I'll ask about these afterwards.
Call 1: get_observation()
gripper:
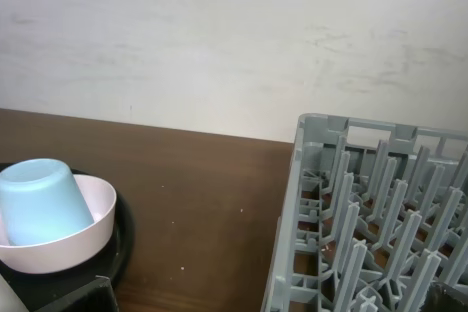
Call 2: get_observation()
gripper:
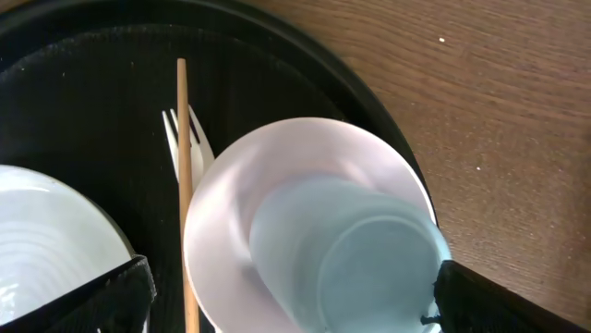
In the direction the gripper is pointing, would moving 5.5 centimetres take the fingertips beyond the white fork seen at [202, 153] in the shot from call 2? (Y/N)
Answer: N
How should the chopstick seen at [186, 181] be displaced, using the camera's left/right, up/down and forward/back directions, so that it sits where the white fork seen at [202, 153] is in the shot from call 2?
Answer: Right by 0.7 centimetres / up by 1.6 centimetres / forward by 0.7 centimetres
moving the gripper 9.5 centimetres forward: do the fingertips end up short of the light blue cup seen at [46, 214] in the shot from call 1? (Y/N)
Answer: Y
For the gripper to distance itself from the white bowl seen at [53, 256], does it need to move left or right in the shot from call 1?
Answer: Right
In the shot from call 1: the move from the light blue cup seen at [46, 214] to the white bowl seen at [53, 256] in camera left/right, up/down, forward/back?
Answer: Right by 0.8 centimetres / down by 3.7 centimetres / back by 0.3 centimetres
